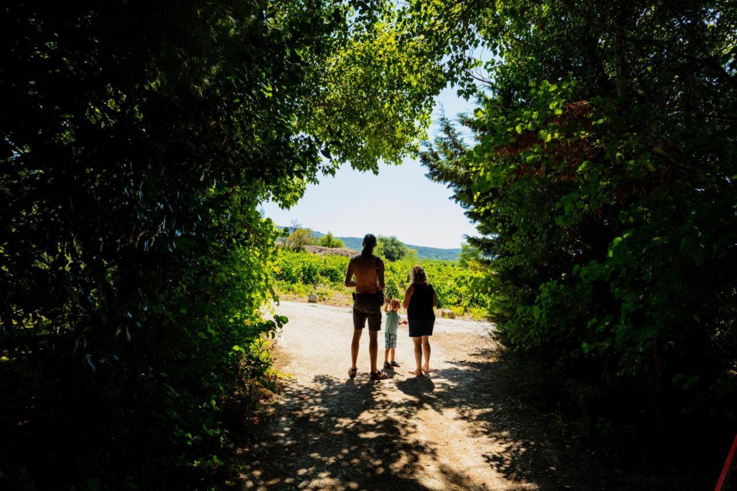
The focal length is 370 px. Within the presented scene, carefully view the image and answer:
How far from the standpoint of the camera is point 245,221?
3549 mm

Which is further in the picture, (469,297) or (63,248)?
(469,297)

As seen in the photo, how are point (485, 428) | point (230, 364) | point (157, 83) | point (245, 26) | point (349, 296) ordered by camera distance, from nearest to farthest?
point (157, 83) → point (245, 26) → point (230, 364) → point (485, 428) → point (349, 296)

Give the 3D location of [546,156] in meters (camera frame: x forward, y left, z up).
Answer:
(3.04, -1.45, 0.72)

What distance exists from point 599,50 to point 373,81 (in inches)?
159

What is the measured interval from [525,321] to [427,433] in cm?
183

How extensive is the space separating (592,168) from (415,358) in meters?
5.51

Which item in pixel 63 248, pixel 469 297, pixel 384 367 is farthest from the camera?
pixel 469 297

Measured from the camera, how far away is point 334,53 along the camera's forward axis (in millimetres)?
7074

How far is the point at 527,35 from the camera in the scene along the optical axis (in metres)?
5.74

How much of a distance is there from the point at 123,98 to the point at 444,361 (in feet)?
24.1

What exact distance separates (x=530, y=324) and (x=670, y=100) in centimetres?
300

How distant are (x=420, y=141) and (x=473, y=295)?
5.80 m

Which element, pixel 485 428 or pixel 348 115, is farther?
pixel 348 115

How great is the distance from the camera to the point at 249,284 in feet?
13.7

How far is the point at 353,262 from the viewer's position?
20.1 ft

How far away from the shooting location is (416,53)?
6180mm

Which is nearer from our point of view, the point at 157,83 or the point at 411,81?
the point at 157,83

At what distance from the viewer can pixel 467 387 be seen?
245 inches

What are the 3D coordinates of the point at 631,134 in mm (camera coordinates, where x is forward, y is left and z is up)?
(2555, -1805, 758)

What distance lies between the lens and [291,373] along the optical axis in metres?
6.36

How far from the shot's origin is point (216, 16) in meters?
2.41

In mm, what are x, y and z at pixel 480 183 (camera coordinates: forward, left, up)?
(3197, -960, 533)
